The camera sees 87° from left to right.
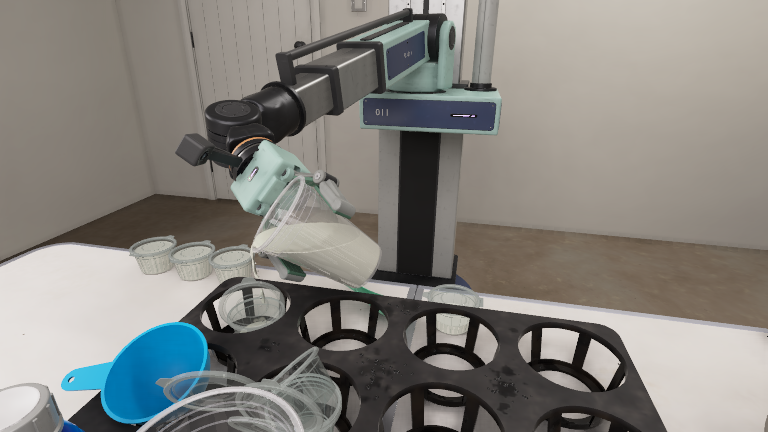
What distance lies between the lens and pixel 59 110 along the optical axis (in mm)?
2256

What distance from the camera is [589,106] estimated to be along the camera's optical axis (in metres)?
2.179

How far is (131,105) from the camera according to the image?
272.6cm

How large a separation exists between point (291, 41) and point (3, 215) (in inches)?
68.57

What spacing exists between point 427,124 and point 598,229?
184.3 centimetres

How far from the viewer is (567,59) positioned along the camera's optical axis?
2121mm

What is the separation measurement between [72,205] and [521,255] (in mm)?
2584

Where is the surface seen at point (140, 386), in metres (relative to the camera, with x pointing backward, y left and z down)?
(-0.329, 0.197, 0.138)

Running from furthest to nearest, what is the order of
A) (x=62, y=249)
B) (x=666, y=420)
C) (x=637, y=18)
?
(x=637, y=18)
(x=62, y=249)
(x=666, y=420)

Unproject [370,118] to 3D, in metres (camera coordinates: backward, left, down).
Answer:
(-1.038, 0.035, -0.250)

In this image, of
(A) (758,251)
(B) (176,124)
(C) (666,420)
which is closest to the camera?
(C) (666,420)

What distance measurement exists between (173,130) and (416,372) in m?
2.940

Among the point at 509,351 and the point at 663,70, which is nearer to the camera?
the point at 509,351

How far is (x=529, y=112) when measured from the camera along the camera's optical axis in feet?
7.395

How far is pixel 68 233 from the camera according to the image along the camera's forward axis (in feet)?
7.689

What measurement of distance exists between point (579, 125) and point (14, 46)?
2931mm

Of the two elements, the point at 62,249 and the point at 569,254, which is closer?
the point at 62,249

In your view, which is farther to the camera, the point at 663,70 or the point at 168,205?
the point at 168,205

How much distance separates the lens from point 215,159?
16.60 inches

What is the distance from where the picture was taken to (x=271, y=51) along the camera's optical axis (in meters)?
2.440

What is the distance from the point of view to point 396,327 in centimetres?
39.0

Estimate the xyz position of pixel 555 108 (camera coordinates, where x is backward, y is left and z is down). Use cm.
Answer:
(-221.8, -93.8, -58.8)

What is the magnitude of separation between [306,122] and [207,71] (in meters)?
2.325
